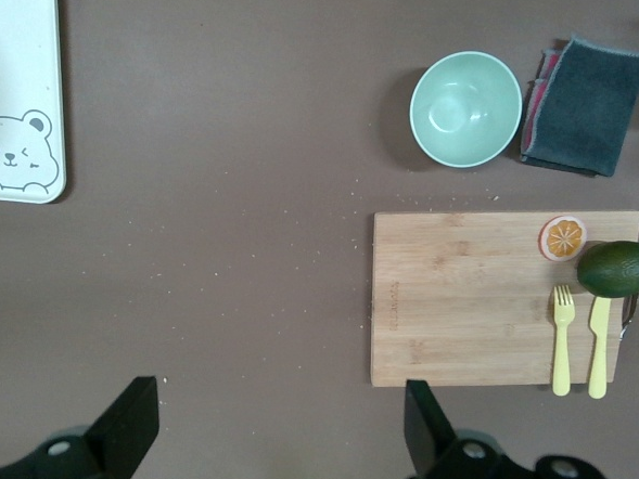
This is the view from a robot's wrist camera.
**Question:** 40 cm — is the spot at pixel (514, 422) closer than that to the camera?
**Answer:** no

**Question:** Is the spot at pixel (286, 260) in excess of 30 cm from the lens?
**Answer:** yes

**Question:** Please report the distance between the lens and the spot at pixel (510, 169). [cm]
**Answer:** 51.4 cm

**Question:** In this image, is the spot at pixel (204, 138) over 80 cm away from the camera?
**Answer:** no

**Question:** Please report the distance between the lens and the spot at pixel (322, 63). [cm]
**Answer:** 48.4 cm

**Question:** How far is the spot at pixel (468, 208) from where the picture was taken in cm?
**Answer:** 52.4 cm

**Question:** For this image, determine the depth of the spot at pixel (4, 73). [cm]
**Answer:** 48.0 cm

